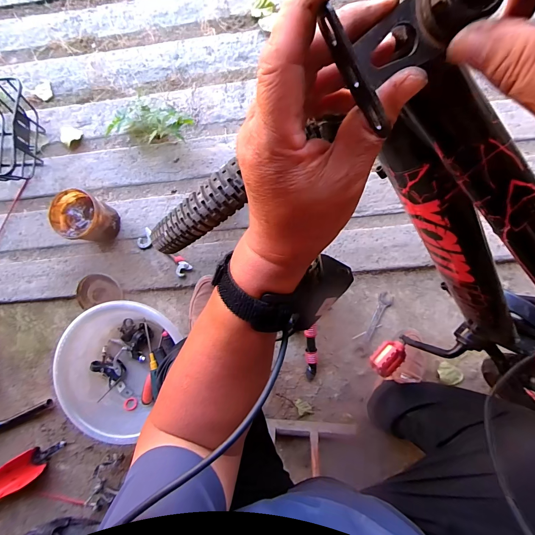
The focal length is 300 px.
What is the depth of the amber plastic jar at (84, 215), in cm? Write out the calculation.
Opposite edges: (48, 215), (119, 216)
Actual size ≈ 20.6 cm
Size in the image = √((119 − 48)² + (216 − 215)²) = 71 px
Depth = focal length × actual size / size in the image = 300 × 20.6 / 71 = 87.0 cm
